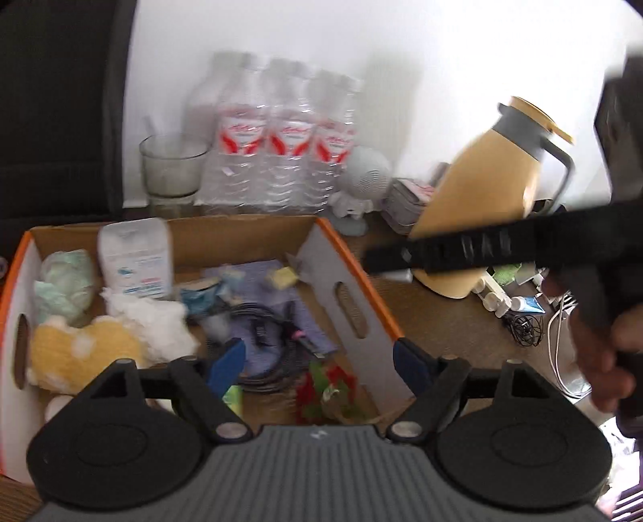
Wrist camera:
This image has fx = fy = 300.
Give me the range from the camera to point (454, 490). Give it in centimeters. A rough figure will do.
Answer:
4 cm
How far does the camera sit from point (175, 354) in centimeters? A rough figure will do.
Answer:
22 cm
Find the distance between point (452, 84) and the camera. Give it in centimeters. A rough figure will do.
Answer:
41 cm
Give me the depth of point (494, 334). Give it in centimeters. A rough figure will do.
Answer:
42 cm
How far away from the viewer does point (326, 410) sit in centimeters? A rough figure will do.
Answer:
21 cm
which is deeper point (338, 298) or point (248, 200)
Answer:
point (248, 200)
